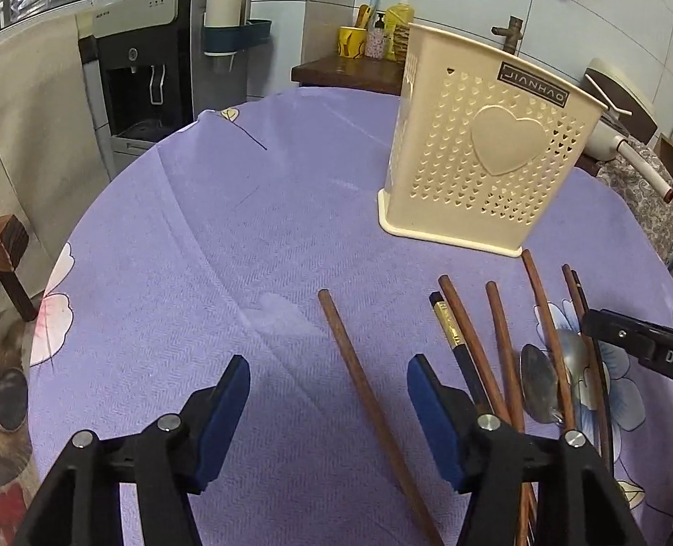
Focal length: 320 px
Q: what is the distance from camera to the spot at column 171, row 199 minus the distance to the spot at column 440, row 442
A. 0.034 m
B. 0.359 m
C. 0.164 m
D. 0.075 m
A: C.
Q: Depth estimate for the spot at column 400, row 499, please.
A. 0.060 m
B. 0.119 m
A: B.
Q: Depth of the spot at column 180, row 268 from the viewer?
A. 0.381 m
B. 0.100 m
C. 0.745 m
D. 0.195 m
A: D.
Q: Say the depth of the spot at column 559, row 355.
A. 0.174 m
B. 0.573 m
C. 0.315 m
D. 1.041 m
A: A.
